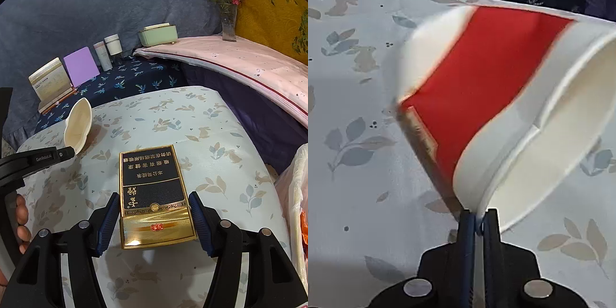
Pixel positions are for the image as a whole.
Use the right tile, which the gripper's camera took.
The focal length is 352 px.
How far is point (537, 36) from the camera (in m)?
0.12
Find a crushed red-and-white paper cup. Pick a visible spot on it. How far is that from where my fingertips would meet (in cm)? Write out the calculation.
Where the fingertips would meet: pixel (478, 219), depth: about 13.1 cm
Crushed red-and-white paper cup: pixel (506, 112), depth: about 11.7 cm
Forward = object depth - fingertip depth = 11.7 - 13.1 = -1.4 cm
Right of the fingertips: about 1.0 cm
Down from the fingertips: about -4.0 cm
Straight-line distance = sqrt(forward^2 + right^2 + down^2) = sqrt((-1.4)^2 + 1.0^2 + (-4.0)^2) = 4.4 cm
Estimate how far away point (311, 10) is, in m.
0.21
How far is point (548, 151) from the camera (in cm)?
14.0
